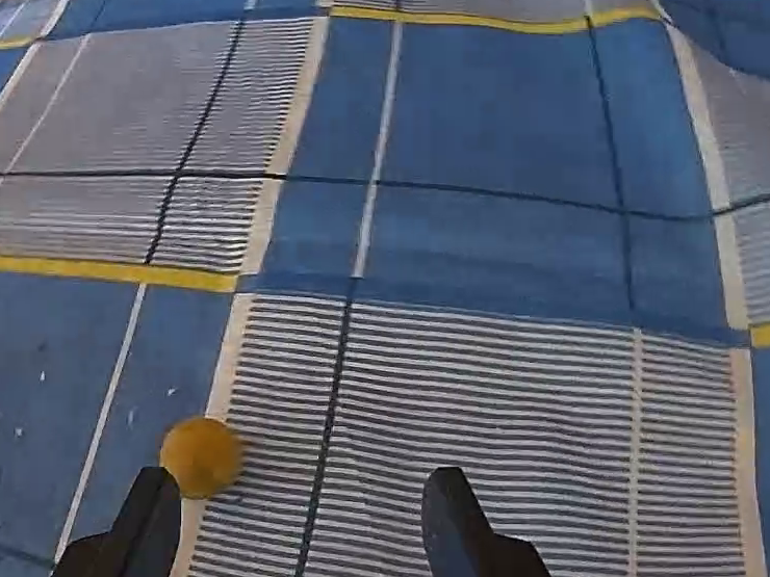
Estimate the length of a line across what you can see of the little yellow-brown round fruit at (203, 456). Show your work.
Actual span: about 2.3 cm
Endpoints: (178, 422), (226, 487)
Span in the image = sqrt((226 - 178)^2 + (487 - 422)^2) = 81 px
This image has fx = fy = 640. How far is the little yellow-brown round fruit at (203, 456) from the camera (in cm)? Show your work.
Distance from the camera = focal length * actual span / span in the image = 640 * 2.3 / 81 = 18.2 cm
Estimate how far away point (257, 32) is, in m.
0.290
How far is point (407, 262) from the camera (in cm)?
21.2
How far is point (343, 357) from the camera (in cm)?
20.1
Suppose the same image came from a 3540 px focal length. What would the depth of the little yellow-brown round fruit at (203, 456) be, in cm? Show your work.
Distance from the camera = focal length * actual span / span in the image = 3540 * 2.3 / 81 = 100.5 cm
